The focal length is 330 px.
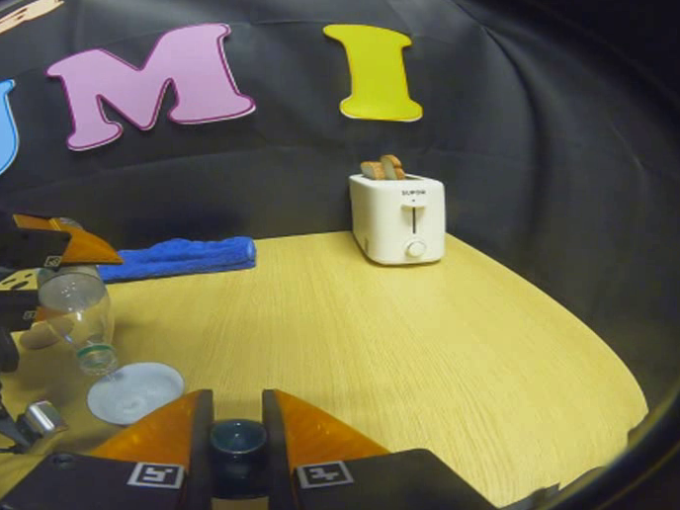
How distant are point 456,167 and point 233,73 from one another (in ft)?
1.739

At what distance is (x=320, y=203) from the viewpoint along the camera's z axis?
69.0 centimetres

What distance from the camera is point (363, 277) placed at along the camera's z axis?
1.699 feet

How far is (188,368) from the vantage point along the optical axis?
29.0cm

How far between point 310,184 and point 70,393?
60.3 centimetres

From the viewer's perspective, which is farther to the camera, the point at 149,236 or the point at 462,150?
the point at 462,150

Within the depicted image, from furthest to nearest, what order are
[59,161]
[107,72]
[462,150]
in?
[462,150]
[59,161]
[107,72]

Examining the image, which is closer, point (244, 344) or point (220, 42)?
point (244, 344)

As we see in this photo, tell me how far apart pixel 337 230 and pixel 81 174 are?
595 millimetres

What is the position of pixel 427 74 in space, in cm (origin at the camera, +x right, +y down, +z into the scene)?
(23.1, -43.8, 57.6)

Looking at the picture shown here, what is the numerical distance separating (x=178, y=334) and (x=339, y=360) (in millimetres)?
209

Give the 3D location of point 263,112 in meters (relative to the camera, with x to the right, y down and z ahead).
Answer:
(-0.125, -0.317, 0.546)

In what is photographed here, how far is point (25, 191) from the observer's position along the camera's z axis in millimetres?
433

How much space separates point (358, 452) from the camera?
0.084 m

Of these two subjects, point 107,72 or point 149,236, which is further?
point 149,236

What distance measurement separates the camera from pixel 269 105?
543 millimetres

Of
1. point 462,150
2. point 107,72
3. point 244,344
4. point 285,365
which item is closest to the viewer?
point 285,365

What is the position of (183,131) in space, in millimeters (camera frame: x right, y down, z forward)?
(-281, -282, 517)

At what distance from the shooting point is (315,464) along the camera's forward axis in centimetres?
7.0

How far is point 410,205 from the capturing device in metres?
0.488

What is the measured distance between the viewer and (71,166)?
46.0cm

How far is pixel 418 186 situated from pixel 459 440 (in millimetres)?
397

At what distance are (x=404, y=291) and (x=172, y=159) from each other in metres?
0.507
